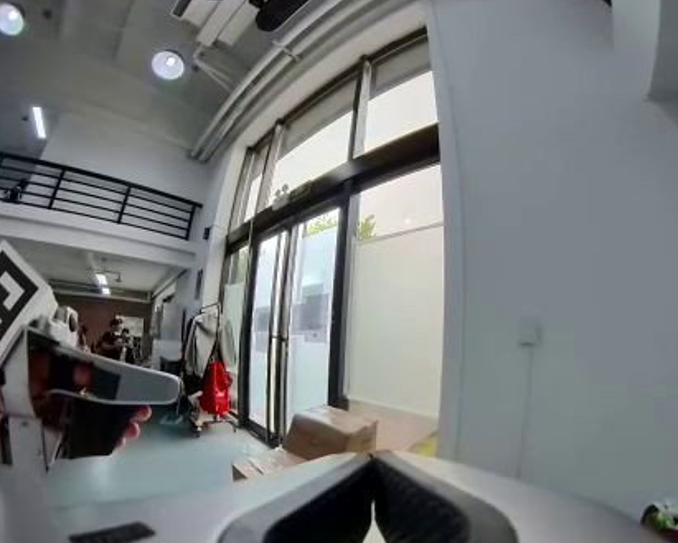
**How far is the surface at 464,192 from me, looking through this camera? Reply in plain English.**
It's 1.18 metres away.

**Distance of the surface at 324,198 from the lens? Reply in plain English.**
Somewhere near 2.49 metres.

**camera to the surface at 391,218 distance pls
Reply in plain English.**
Looks like 1.90 metres.

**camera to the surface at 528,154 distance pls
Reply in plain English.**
Close to 0.99 metres.

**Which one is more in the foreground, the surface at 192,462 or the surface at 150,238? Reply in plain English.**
The surface at 192,462 is closer to the camera.

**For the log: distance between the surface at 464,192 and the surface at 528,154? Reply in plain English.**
Just about 0.37 metres.

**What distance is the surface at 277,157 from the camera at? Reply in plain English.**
The camera is 3.84 metres from the surface at 277,157.

